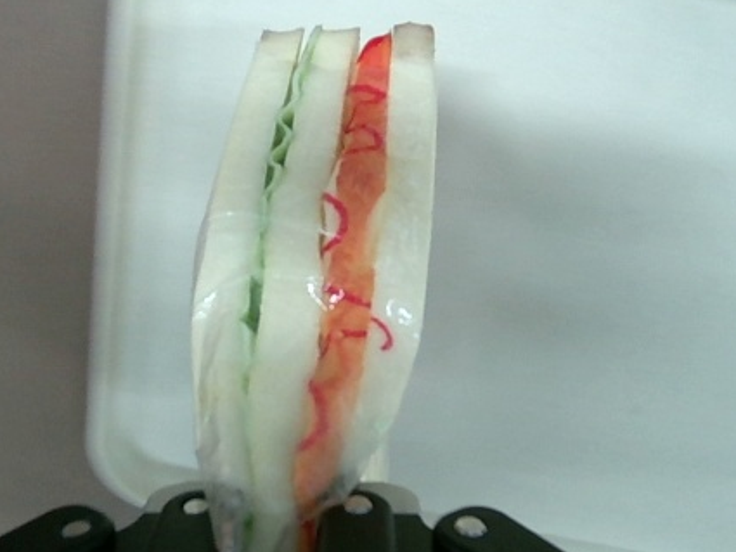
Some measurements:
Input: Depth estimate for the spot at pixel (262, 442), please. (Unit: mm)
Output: 116 mm
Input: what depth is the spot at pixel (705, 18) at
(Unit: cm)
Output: 23.2 cm
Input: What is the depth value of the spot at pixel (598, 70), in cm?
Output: 24.1 cm
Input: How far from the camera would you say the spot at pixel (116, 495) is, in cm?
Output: 32.6 cm
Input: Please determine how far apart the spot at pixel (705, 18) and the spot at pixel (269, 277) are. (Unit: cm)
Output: 19.9 cm
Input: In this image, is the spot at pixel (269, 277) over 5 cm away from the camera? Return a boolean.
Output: true
